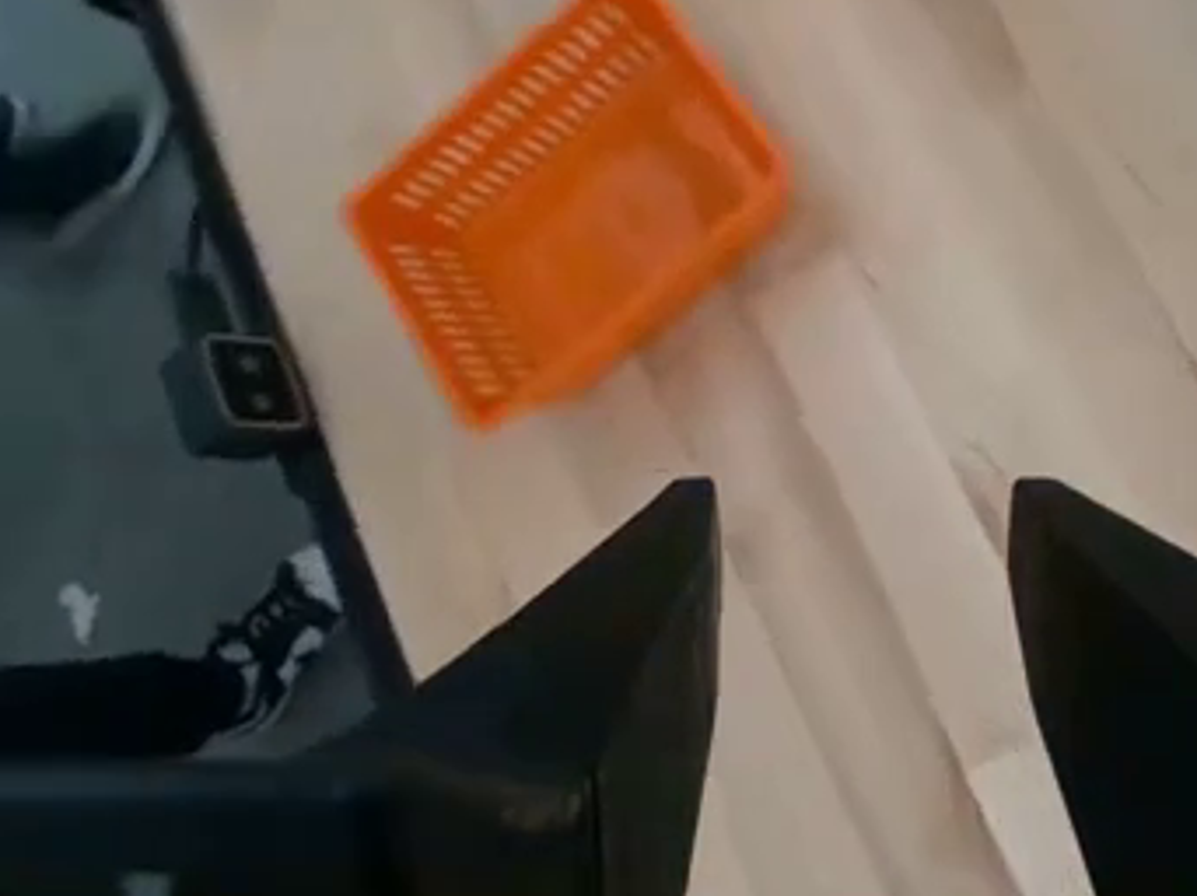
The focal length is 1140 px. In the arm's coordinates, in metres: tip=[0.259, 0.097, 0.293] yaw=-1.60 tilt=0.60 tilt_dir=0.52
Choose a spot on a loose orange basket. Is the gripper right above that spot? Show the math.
Loose orange basket: pixel (565, 197)
Spot straight below the gripper: (1102, 503)
Offset right in the image ≈ -0.213 m
Offset up in the image ≈ 0.125 m
Image right, in the arm's axes = (cos(yaw), sin(yaw)) = (cos(-1.60), sin(-1.60)) = (-0.029, -1.000)
Image up, in the arm's axes = (-sin(yaw), cos(yaw)) = (1.000, -0.029)
Move = offset right * image right + offset up * image up = -0.213 * (-0.029, -1.000) + 0.125 * (1.000, -0.029) = (0.131, 0.209) m
Target = tip + move = (0.259, 0.097) + (0.131, 0.209) = (0.390, 0.306) m
Distance to move = sqrt(0.131^2 + 0.209^2) = 0.247 m
Lined up (within 0.02 m)? 0.247 >= 0.02, so no
